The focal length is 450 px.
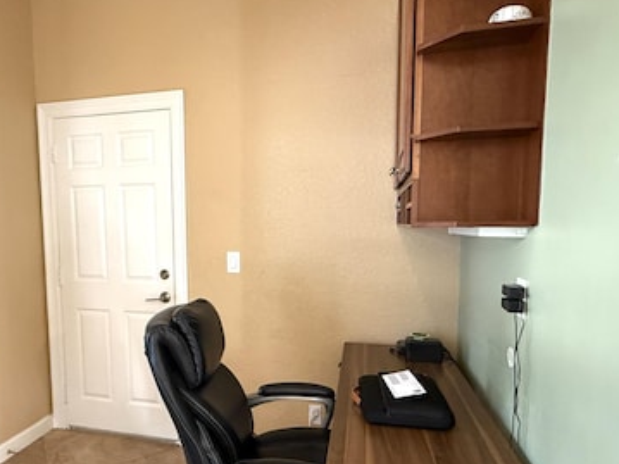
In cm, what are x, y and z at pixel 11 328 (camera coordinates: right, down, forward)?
(-184, 59, 249)

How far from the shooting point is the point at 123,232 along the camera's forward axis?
2.72 m

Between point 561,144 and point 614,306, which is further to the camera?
point 561,144

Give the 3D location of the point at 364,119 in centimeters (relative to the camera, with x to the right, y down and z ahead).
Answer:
(27, -59, 254)

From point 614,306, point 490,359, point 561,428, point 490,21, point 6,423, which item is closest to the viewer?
point 614,306

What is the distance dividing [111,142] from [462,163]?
213 cm

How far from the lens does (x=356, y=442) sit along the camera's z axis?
1.35m

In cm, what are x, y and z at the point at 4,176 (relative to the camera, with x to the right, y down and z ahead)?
(-183, -33, 248)

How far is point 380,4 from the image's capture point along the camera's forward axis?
8.23ft

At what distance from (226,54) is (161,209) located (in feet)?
3.23

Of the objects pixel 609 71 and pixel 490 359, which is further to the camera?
pixel 490 359

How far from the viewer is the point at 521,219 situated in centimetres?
144

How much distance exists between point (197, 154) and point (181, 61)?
551 millimetres

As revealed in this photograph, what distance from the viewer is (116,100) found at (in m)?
2.68

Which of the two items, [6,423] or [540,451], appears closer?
[540,451]

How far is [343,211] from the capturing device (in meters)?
2.56

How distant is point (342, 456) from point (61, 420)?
2.45 metres

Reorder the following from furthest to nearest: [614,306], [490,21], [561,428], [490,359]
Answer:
[490,359], [490,21], [561,428], [614,306]

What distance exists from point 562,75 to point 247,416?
1.51m

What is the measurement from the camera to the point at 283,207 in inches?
102

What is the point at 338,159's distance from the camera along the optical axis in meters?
2.56

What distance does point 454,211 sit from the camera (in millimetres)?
1523

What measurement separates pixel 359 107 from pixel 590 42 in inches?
58.9
